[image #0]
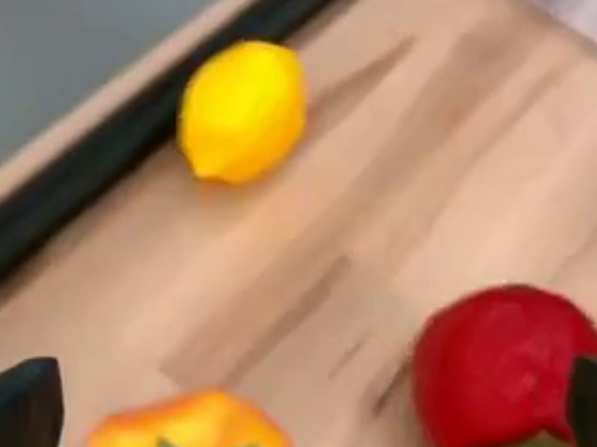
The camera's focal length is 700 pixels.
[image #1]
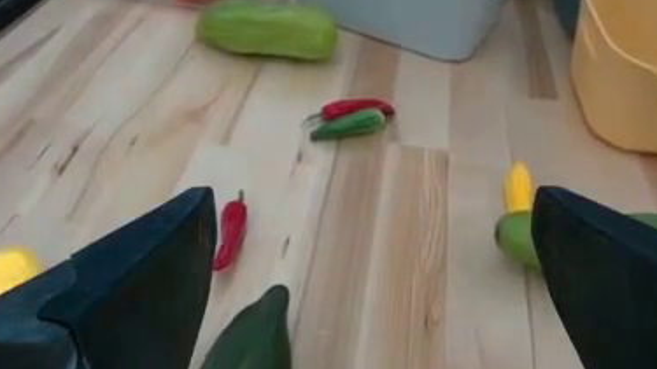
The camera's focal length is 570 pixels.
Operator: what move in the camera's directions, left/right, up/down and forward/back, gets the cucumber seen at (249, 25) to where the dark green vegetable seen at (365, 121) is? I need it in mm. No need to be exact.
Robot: Right: 91 millimetres, down: 79 millimetres, back: 61 millimetres.
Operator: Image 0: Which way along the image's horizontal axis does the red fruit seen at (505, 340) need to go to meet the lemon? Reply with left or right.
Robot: Left.
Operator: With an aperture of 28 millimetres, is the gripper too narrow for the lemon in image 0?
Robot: Yes.
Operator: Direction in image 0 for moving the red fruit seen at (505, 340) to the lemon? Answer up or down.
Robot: Up.
